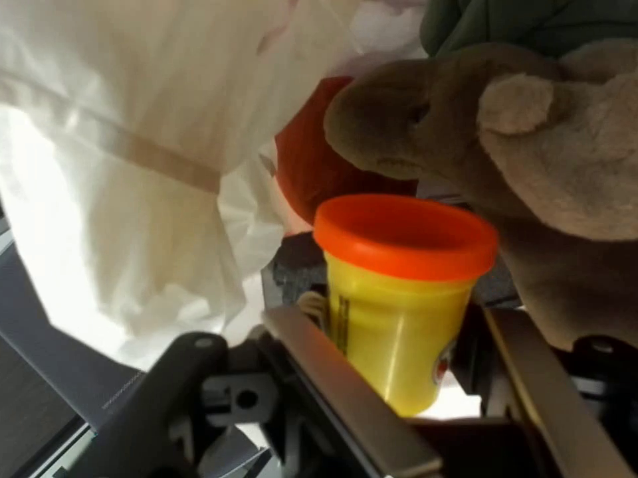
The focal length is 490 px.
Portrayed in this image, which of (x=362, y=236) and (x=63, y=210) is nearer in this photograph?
(x=63, y=210)

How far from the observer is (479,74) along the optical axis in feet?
0.46

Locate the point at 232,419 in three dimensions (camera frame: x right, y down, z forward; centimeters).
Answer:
(-2.0, 4.2, 11.2)

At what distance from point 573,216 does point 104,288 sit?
0.12m

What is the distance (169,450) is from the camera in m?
0.08

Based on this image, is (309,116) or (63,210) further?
(309,116)

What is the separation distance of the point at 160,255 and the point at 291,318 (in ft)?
0.12

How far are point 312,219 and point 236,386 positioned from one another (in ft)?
0.42

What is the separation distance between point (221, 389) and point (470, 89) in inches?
4.17

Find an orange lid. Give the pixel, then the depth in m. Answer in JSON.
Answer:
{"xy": [406, 233], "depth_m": 0.130}

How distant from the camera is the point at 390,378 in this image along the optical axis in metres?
0.13

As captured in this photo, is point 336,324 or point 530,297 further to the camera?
point 530,297

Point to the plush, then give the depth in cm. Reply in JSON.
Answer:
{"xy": [595, 153], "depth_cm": 12.1}

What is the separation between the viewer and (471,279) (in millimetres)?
123

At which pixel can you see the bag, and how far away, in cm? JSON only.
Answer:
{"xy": [130, 200], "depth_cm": 10.8}

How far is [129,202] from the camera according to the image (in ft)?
0.35

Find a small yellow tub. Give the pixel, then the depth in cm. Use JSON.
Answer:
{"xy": [396, 332], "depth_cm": 12.5}

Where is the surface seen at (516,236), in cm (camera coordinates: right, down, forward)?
(6.0, -0.1, 15.3)

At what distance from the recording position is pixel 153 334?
0.13m

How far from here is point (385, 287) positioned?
0.12 m

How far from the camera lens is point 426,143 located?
152 millimetres
